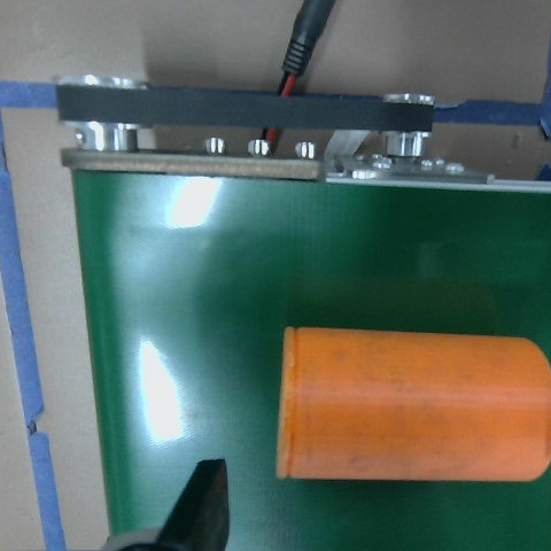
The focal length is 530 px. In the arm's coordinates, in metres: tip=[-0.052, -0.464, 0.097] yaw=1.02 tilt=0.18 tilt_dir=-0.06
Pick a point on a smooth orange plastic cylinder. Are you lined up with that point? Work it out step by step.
Smooth orange plastic cylinder: at (380, 404)
Where the gripper would land: (385, 468)
Gap right in the picture ≈ -0.001 m
Gap up in the picture ≈ 0.021 m
Picture right, in the arm's axes = (cos(yaw), sin(yaw)) = (cos(1.02), sin(1.02)) = (0.523, 0.852)
Picture up, in the arm's axes = (-sin(yaw), cos(yaw)) = (-0.852, 0.523)
Move = gap right * picture right + gap up * picture up = -0.001 * (0.523, 0.852) + 0.021 * (-0.852, 0.523) = (-0.018, 0.010) m
Target = tip + move = (-0.052, -0.464) + (-0.018, 0.010) = (-0.070, -0.454) m
Distance to move = sqrt((-0.018)^2 + 0.010^2) = 0.021 m
Lined up (within 0.02 m)? 0.021 >= 0.02, so no
